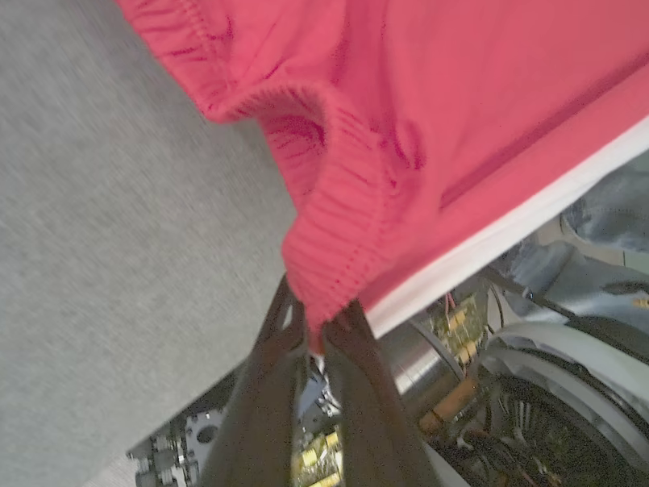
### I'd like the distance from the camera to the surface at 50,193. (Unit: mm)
Depth: 139 mm.

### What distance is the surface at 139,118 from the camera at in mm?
About 144 mm.

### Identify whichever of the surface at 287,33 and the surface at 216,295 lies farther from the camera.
It would be the surface at 216,295.

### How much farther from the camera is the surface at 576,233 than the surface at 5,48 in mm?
The gap is 692 mm.

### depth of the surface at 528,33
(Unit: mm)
Approximately 168 mm.

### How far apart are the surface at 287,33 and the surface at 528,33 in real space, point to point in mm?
About 105 mm apart.

